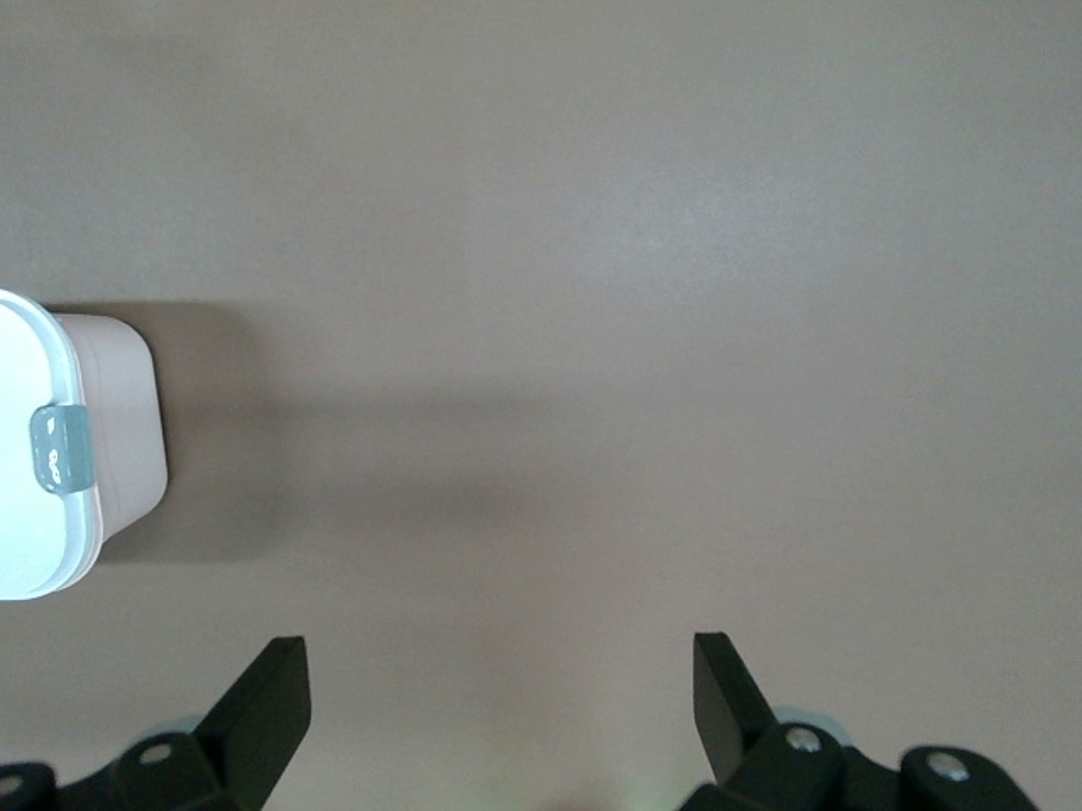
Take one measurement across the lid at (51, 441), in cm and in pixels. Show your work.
True size ≈ 21.3 cm
Opposite edges: (51, 316), (51, 590)
Size in the image = 590 − 316 = 274 px
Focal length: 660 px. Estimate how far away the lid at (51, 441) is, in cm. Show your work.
Distance = focal length × true size ÷ size in the image = 660 × 21.3 ÷ 274 = 51.3 cm
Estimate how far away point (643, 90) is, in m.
0.565
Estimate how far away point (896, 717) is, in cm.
64.4
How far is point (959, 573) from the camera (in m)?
0.618
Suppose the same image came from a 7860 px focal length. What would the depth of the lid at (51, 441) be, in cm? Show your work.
Distance = focal length × true size ÷ size in the image = 7860 × 21.3 ÷ 274 = 611.0 cm
